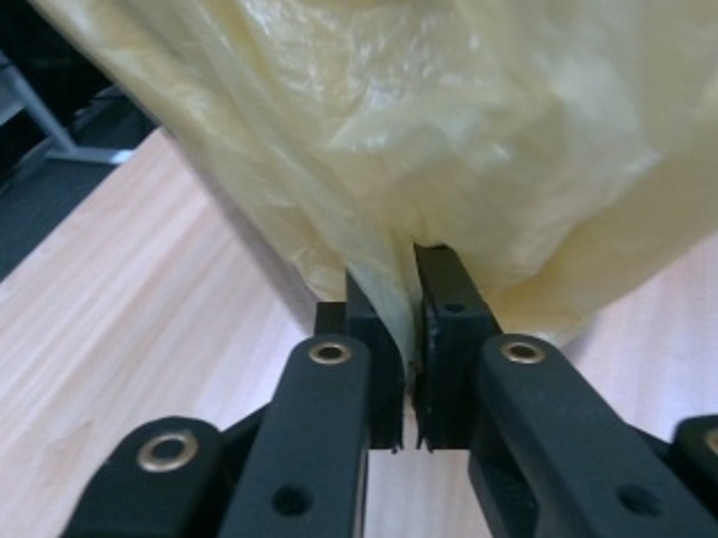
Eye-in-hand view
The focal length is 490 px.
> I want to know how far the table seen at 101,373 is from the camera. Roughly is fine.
It's 0.31m away.
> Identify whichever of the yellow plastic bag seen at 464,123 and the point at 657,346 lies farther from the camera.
The point at 657,346 is further away.
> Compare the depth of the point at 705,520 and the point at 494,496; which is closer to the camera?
Should be the point at 705,520.
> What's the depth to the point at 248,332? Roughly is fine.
0.30m or so.
